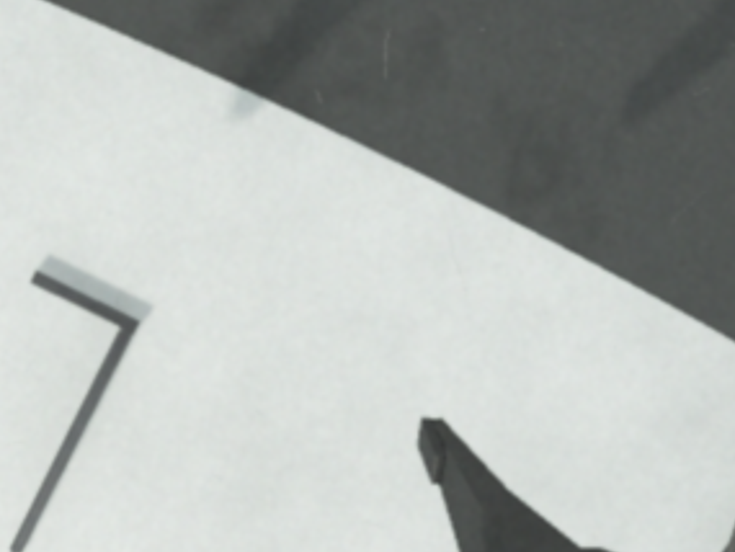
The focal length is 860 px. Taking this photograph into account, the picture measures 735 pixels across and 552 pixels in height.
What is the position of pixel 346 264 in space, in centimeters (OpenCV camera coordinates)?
(-0.5, -0.3, 22.6)

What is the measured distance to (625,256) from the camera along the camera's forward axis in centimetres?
24.2

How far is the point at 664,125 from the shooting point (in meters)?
0.234

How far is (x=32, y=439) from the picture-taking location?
22.2 cm

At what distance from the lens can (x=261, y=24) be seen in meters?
0.206

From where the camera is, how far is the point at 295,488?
0.241 m

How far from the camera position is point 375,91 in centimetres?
21.6

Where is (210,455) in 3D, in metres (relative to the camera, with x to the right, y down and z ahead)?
(-0.043, 0.050, 0.233)

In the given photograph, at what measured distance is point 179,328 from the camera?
0.222 meters

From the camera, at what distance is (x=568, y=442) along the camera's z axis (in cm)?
25.4
